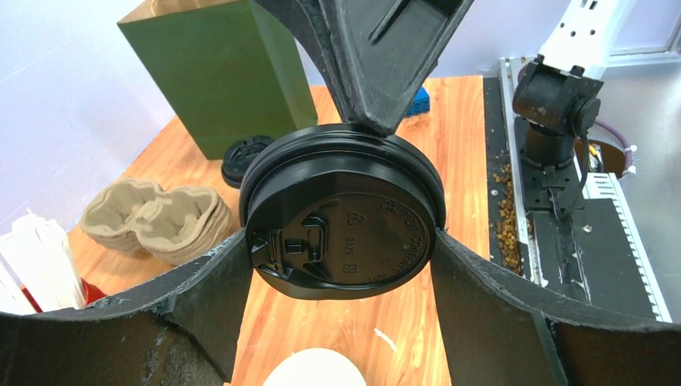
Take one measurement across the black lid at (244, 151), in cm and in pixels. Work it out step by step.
Physical size ≈ 7.5 cm
Opposite edges: (224, 180), (256, 136)
Size in the image = √((256 − 224)² + (180 − 136)²) = 54 px
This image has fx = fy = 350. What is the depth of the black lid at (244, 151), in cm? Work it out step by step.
Distance = focal length × physical size / size in the image = 350 × 7.5 / 54 = 48.6 cm
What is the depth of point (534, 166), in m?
0.494
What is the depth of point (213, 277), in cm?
9.6
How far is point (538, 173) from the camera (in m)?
0.485
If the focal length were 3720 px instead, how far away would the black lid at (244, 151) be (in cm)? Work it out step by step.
Distance = focal length × physical size / size in the image = 3720 × 7.5 / 54 = 516.7 cm
